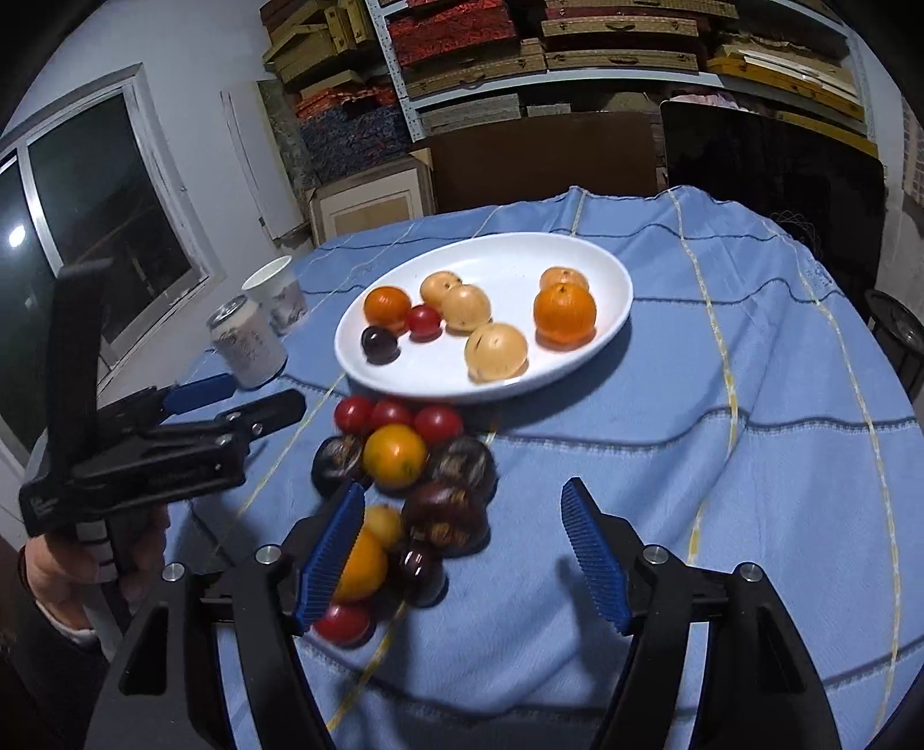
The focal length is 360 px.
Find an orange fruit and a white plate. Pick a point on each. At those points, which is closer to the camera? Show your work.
Orange fruit: pixel (563, 308), depth: about 23.2 cm
White plate: pixel (505, 264), depth: about 36.5 cm
Depths: 23.2 < 36.5
Closer to the camera: orange fruit
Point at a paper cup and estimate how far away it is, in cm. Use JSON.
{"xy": [274, 287], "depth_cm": 36.7}
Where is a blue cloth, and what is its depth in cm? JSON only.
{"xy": [550, 657], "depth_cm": 12.0}
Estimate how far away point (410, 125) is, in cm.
109.9
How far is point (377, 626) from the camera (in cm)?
14.9
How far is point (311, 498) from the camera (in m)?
0.219
